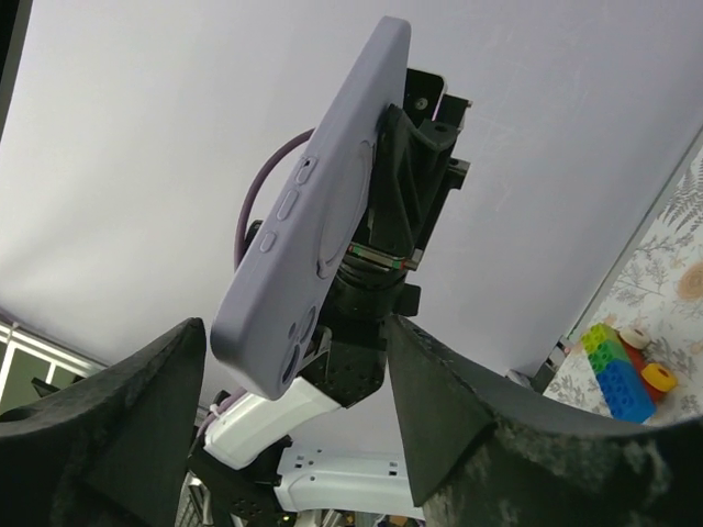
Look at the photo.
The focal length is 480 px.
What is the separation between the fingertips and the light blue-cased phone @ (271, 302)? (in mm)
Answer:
12 mm from the fingertips.
